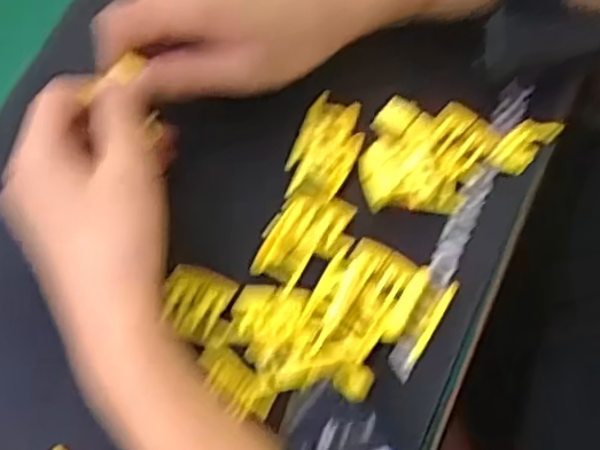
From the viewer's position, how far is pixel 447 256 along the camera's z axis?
414 millimetres

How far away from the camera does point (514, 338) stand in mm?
543

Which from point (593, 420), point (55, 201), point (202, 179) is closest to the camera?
point (55, 201)

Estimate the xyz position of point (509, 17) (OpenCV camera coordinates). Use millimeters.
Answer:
(121, -119, 424)

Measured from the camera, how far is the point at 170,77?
1.257 ft

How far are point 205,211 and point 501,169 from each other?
275 millimetres

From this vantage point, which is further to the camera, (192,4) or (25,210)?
(192,4)

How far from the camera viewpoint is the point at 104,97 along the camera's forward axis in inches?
14.98

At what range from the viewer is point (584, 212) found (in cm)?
49.7

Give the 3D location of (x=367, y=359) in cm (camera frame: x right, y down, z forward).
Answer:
(3.5, 7.1, 38.6)

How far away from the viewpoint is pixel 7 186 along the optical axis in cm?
35.2

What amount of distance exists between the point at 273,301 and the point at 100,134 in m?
0.126

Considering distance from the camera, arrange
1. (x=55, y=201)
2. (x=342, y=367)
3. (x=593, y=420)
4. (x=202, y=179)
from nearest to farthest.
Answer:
1. (x=55, y=201)
2. (x=342, y=367)
3. (x=593, y=420)
4. (x=202, y=179)

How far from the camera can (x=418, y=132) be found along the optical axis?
41.9 cm

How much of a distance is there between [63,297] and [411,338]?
7.08 inches

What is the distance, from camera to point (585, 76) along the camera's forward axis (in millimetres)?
442

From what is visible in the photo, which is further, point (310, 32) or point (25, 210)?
point (310, 32)

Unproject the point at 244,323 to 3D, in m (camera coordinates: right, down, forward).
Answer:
(-0.029, 0.052, 0.385)

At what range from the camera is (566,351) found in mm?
524

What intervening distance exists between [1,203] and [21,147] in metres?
0.029

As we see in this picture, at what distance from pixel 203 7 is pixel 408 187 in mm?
147

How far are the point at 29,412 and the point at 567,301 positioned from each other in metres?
0.359

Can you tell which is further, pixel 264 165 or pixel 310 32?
pixel 264 165
